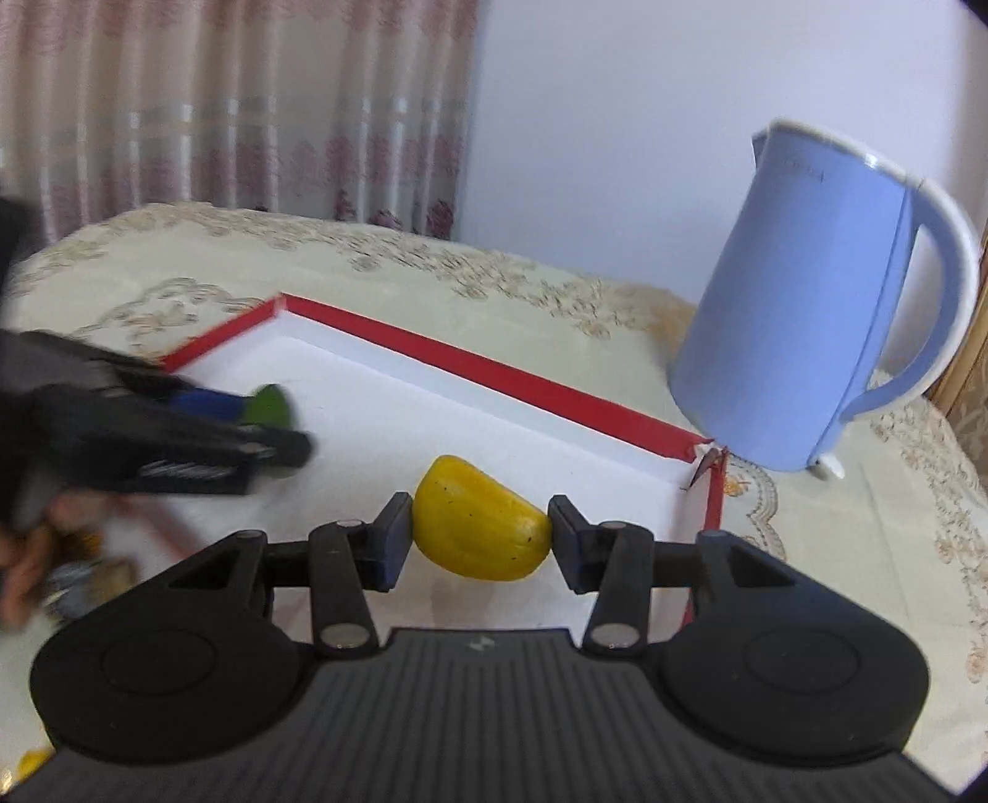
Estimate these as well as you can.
Operator: If the robot finishes with the blue electric kettle @ x=773, y=366 and moves on to the yellow fruit @ x=471, y=525, is its sideways motion in the image to the right or left?
Robot: left
Operator: Going straight to the yellow fruit @ x=471, y=525 from the blue electric kettle @ x=773, y=366, does the wrist move toward the image's right or left side?
Robot: left
Operator: If you convert top-origin pixel y to y-up coordinates using y' = height - y, which has the larger y', the yellow fruit @ x=471, y=525 or the blue electric kettle @ x=773, y=366?
Robot: the blue electric kettle
